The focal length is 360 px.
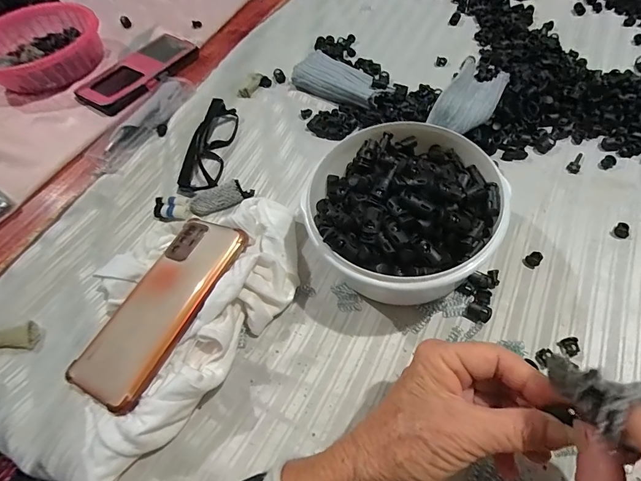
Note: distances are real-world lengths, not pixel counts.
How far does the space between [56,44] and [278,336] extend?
0.628 meters

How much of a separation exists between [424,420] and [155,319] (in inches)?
8.86

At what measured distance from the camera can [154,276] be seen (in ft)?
1.101

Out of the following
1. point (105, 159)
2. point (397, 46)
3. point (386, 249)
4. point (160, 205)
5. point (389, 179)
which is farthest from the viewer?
point (397, 46)

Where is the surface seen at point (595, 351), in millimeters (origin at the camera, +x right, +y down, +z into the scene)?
(222, 90, 263)

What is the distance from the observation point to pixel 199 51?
558mm

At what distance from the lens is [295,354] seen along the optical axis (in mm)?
304

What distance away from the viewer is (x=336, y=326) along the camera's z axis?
308 millimetres

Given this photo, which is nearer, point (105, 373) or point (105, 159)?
point (105, 373)

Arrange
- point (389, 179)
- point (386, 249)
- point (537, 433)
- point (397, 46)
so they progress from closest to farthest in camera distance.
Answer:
point (537, 433), point (386, 249), point (389, 179), point (397, 46)

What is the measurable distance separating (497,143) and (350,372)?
0.281 metres

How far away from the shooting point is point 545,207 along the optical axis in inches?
13.17

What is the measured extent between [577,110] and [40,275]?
1.914 feet

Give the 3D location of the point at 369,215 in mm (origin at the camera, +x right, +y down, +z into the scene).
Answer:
(37, -18, 257)

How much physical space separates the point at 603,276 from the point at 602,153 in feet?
0.489

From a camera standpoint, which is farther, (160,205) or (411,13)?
(411,13)

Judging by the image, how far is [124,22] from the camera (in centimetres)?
64.1

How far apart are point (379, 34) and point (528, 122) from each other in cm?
27.3

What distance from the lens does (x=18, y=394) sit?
0.329m

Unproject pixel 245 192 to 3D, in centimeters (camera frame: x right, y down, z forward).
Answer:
(-7.6, -5.1, 39.2)

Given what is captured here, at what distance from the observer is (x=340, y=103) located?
17.53 inches

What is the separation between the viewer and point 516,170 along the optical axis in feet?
1.183
